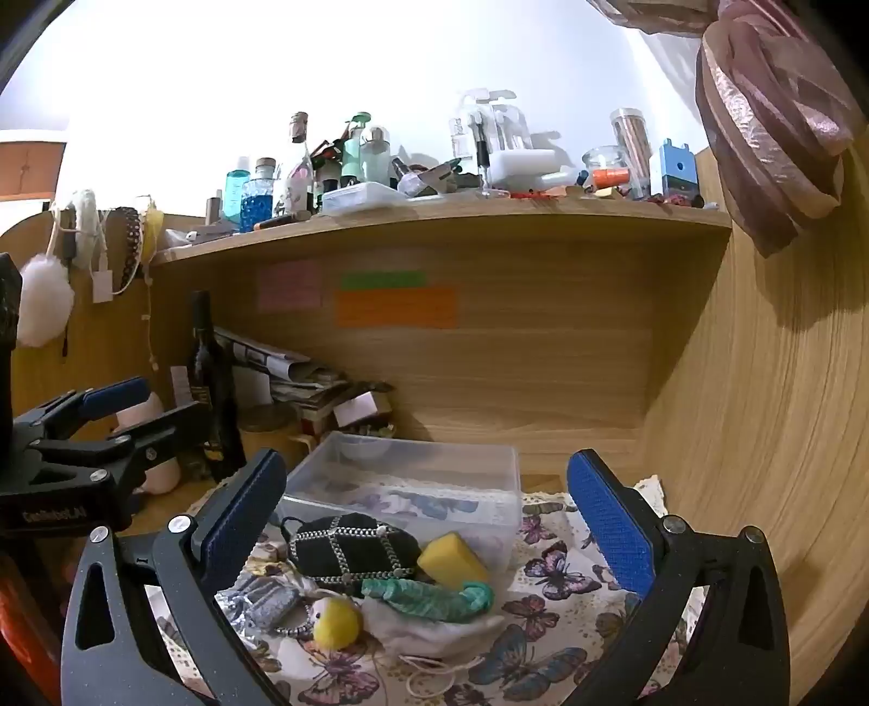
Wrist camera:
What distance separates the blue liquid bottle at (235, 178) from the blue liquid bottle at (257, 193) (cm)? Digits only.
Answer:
14.6
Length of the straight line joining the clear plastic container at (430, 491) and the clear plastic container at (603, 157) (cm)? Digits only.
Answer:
49.0
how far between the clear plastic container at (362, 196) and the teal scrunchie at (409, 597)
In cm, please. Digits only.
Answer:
31.7
